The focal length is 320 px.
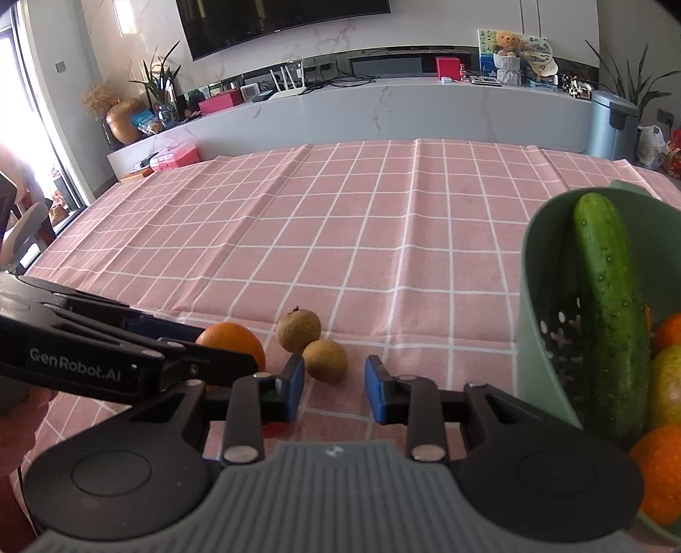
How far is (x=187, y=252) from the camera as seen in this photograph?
0.994ft

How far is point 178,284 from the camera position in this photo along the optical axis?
0.267 metres

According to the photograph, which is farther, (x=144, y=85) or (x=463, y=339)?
(x=144, y=85)

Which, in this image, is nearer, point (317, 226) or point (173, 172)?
point (317, 226)

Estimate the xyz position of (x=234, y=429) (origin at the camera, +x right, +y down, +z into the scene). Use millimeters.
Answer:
(-23, 33, 66)

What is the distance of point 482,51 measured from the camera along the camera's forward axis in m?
1.166

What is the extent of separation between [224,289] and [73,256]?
1.204ft

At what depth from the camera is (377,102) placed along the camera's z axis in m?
1.344

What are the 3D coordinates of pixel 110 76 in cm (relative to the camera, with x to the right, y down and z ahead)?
(-178.3, -166.0, 159.7)

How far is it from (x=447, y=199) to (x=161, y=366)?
0.911ft

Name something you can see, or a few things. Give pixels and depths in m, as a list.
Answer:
- small brown fruit [324,360]: 0.166 m

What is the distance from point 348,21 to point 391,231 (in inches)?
65.48

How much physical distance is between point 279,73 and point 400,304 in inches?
72.31

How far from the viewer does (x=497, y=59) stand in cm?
111.7

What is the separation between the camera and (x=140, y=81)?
1599mm

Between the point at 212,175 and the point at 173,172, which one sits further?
the point at 173,172

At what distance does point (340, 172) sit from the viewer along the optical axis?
0.368 metres

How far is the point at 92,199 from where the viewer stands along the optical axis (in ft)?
6.689
